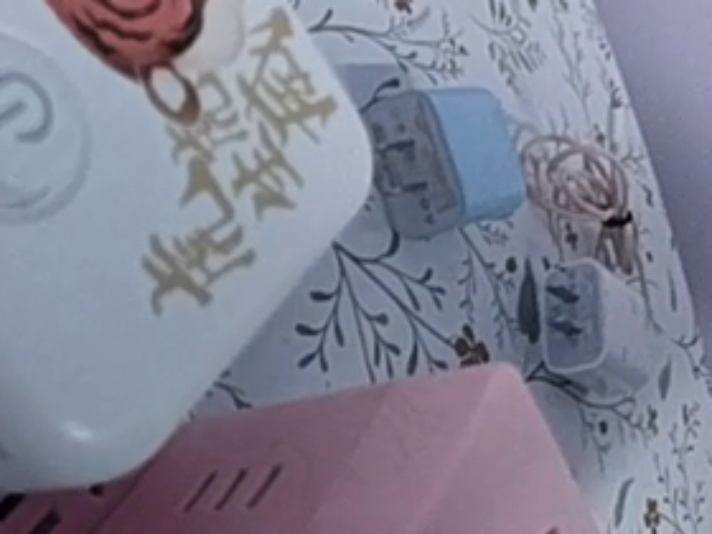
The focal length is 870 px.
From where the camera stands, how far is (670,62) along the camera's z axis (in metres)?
0.514

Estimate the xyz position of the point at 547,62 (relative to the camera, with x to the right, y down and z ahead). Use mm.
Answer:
(91, -95, 393)

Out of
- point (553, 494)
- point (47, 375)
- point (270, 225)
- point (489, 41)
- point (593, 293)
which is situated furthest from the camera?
point (489, 41)

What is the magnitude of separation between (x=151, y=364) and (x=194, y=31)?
0.031 meters

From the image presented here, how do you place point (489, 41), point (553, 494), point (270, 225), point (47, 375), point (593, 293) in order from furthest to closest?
point (489, 41) → point (593, 293) → point (553, 494) → point (270, 225) → point (47, 375)

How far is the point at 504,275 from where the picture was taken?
0.305 metres

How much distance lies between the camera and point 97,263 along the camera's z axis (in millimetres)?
63

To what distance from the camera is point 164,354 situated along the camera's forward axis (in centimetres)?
6.6

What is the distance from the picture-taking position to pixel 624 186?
43.1 centimetres

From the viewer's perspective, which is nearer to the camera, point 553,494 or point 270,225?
point 270,225

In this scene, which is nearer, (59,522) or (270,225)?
(270,225)

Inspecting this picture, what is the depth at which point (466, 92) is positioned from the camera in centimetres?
25.8

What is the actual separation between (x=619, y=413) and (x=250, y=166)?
0.318 metres

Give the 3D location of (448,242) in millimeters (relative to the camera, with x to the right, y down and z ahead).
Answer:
(30, -8, 280)

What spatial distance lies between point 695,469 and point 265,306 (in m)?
0.415

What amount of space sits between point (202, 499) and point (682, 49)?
0.487 m

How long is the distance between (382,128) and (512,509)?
0.551ft

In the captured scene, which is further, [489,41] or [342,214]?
[489,41]

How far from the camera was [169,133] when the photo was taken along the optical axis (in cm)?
7.1

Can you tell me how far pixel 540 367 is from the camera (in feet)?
1.019

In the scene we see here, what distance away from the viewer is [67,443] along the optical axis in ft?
0.193

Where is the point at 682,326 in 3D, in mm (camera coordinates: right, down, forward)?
(182, 31, 460)

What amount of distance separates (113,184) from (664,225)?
0.453 metres
